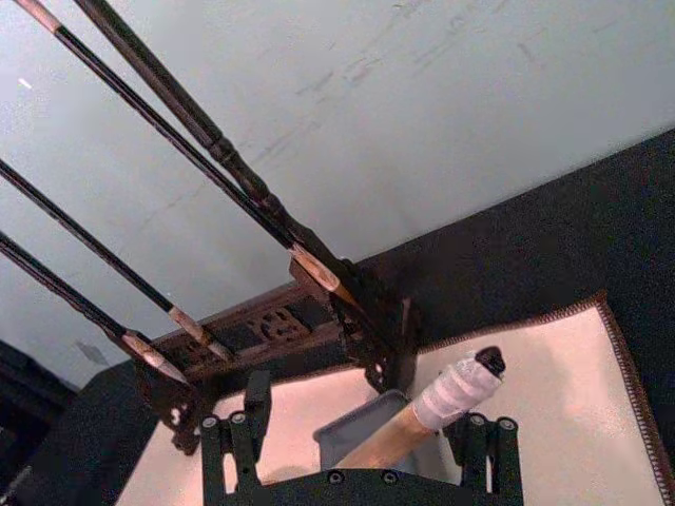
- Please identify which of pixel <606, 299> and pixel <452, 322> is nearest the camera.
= pixel <606, 299>
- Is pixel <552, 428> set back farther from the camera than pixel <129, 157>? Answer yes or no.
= No
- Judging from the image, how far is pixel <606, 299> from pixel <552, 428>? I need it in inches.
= 3.4
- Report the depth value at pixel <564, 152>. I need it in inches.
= 13.5
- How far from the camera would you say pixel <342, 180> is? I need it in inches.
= 16.3
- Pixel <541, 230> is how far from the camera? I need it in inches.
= 12.7
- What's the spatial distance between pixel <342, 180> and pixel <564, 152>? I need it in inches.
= 7.8
